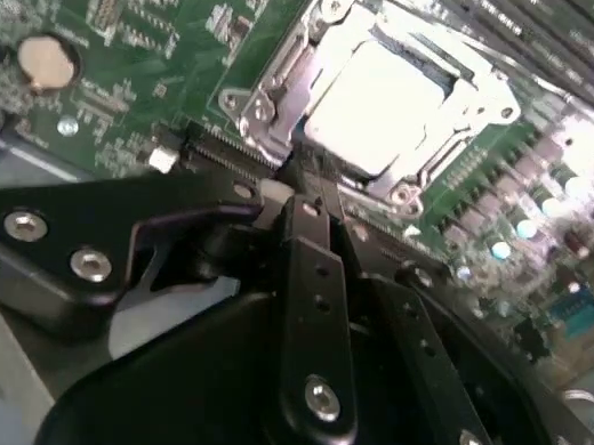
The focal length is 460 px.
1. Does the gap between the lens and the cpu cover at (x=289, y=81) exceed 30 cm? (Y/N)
N
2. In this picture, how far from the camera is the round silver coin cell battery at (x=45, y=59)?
Judging by eye, the round silver coin cell battery at (x=45, y=59) is 16.0 cm from the camera.
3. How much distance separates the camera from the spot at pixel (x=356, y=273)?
Along the camera's viewing axis, the spot at pixel (x=356, y=273) is 10.8 cm out.
